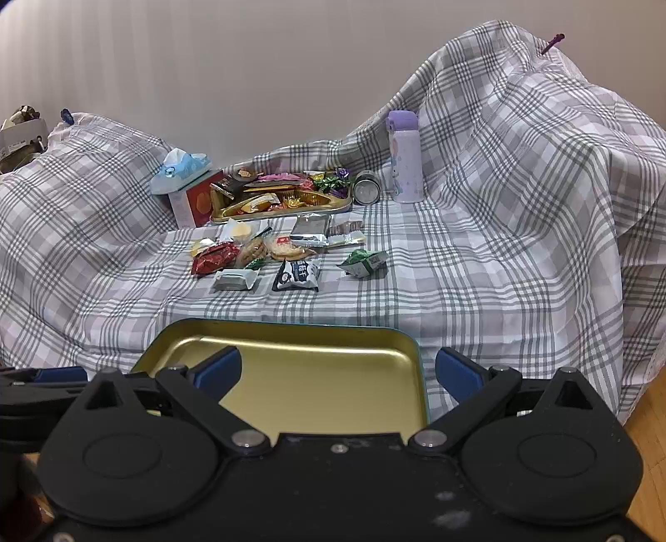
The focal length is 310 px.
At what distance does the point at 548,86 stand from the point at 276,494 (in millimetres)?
576

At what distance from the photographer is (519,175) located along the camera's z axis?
0.362 metres

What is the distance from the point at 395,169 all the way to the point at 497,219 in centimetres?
24.9

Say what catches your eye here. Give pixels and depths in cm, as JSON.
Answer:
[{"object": "empty gold tray", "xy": [291, 333], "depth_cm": 35.5}, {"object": "table", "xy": [458, 292], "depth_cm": 36.0}, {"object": "tissue box", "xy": [192, 192], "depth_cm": 60.5}, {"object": "tin can", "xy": [366, 187], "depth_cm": 61.9}, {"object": "purple bottle", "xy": [405, 156], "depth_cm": 57.8}]

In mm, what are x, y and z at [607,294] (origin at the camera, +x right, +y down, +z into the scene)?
(245, 19, 210)

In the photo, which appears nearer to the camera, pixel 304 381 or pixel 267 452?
pixel 267 452

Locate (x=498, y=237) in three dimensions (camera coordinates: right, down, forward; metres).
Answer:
(0.238, -0.057, 0.432)

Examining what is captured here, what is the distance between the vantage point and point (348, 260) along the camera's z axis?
0.398 m

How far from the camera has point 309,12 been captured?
20.63 inches

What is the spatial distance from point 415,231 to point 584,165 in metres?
0.295

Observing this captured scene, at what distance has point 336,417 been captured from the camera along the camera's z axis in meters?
0.282

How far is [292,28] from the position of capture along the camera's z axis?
1.804 feet

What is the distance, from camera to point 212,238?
1.827 ft

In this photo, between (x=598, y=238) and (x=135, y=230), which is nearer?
(x=598, y=238)

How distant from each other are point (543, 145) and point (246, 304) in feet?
1.424

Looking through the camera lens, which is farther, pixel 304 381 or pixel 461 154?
pixel 461 154

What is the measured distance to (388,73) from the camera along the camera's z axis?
0.608m

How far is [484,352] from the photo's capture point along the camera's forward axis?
0.321 metres
